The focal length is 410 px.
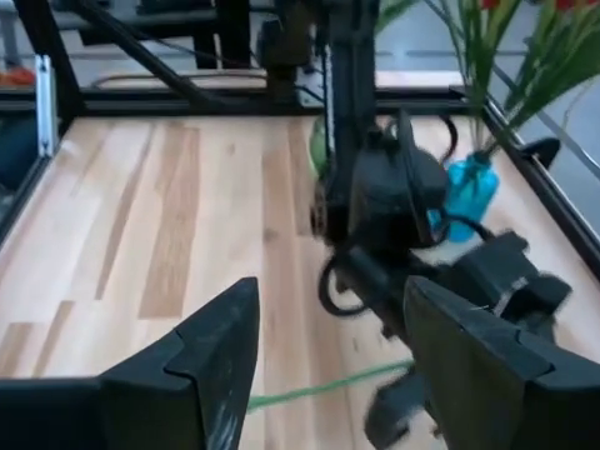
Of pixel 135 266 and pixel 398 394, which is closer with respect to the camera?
pixel 398 394

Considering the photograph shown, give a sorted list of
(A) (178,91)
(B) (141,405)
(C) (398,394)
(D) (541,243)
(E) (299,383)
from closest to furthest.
1. (B) (141,405)
2. (C) (398,394)
3. (E) (299,383)
4. (D) (541,243)
5. (A) (178,91)

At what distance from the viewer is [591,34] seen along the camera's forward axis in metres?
0.336

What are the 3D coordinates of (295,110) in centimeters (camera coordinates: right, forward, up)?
(-0.8, 72.8, 20.6)

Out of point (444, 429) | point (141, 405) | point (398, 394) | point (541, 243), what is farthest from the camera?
point (541, 243)

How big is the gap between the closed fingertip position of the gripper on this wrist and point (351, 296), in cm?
35.6

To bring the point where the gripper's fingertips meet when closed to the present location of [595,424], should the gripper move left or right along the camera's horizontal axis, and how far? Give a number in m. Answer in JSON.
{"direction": "right", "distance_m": 0.025}

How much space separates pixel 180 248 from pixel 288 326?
172mm

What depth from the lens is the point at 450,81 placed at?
2.710ft

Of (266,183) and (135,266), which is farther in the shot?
(266,183)

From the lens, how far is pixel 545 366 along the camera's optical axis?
61 mm

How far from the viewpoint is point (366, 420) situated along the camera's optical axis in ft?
0.830

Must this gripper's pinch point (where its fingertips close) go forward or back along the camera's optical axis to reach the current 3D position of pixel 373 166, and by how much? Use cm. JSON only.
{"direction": "forward", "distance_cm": 17.6}

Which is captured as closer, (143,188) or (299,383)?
(299,383)

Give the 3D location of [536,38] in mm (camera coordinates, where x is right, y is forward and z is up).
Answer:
(207, 353, 163)

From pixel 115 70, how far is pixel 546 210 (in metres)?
0.825

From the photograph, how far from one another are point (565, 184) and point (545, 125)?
0.558 m

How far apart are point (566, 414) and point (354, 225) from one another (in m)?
0.255

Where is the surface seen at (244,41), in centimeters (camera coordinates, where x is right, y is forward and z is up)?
(-13.2, 94.8, 43.2)

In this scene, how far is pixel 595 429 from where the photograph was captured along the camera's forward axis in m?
0.046

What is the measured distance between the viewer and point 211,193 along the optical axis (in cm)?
57.4

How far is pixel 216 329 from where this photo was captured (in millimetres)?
72

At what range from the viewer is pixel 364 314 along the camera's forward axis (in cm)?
44.2

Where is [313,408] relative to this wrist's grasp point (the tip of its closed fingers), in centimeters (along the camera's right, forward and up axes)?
(0.3, 25.9, -14.9)

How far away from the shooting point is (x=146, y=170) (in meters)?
0.604

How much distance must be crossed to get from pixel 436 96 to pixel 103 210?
0.626m

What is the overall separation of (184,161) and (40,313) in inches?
11.62
